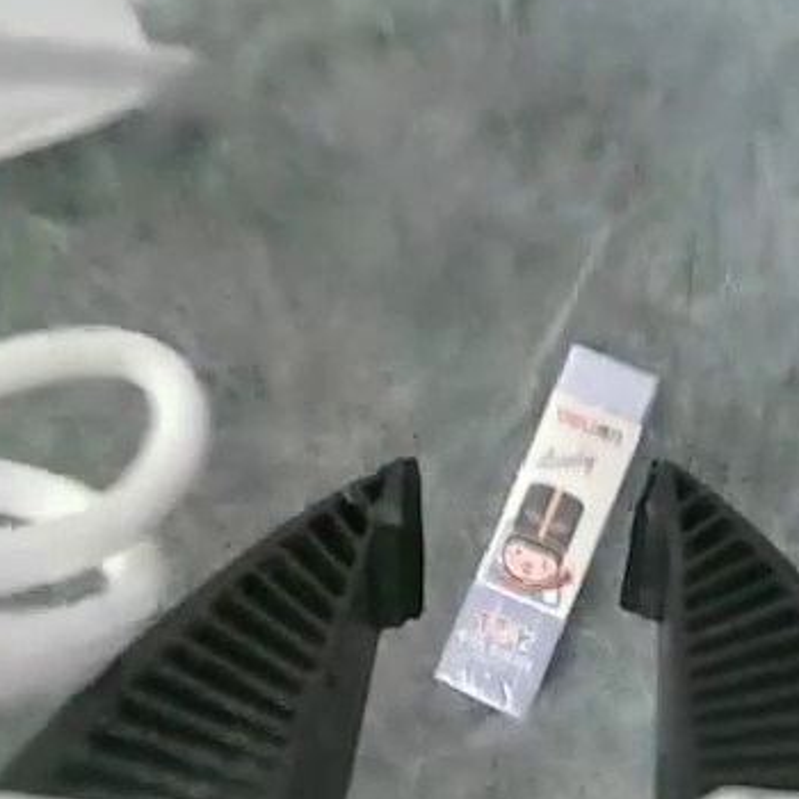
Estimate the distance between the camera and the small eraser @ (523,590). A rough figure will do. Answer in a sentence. It's roughly 7 inches from the lens.
